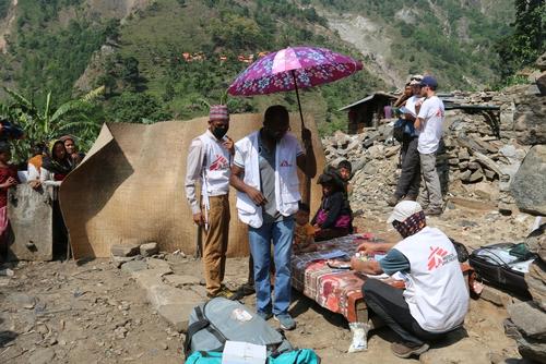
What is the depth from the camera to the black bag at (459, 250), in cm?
449.6
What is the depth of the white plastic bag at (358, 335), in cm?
355.7
